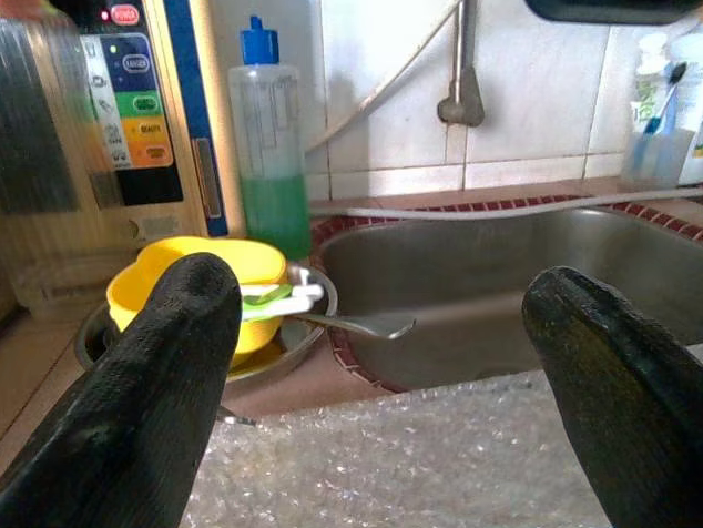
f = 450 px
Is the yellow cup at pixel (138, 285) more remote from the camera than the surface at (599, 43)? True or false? False
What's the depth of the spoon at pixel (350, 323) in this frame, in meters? Estimated at 0.256 meters.
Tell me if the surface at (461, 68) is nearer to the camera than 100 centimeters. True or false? True
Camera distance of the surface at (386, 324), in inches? Roughly 9.2 inches from the viewpoint.
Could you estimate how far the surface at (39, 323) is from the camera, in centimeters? Maybe 34.0 centimeters.
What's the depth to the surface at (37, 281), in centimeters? Roughly 35.3 centimeters from the viewpoint.
